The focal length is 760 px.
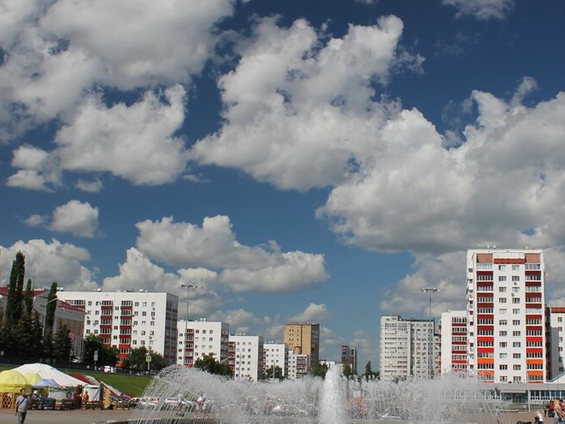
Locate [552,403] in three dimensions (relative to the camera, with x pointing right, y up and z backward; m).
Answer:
(13.70, -9.68, -37.94)

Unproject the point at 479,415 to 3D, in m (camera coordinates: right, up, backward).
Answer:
(10.16, -10.42, -38.69)

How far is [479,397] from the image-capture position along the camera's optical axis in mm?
33769

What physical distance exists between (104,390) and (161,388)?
2630cm

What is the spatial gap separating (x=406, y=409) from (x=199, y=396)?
1207 centimetres

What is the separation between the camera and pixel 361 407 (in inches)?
1945

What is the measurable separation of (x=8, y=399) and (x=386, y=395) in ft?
77.6

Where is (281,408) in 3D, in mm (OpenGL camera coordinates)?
(0, -12564, -49148)

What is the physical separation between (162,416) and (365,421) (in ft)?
34.3

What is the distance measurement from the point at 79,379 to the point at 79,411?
29.3 metres

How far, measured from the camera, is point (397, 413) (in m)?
48.4

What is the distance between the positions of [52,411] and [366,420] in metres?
19.5

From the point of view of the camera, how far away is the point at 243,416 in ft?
129

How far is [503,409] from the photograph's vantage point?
228ft

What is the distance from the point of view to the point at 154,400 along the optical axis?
161 ft

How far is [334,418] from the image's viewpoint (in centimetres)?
3358

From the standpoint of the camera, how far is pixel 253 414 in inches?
1757

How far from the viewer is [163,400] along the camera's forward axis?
33.1 meters
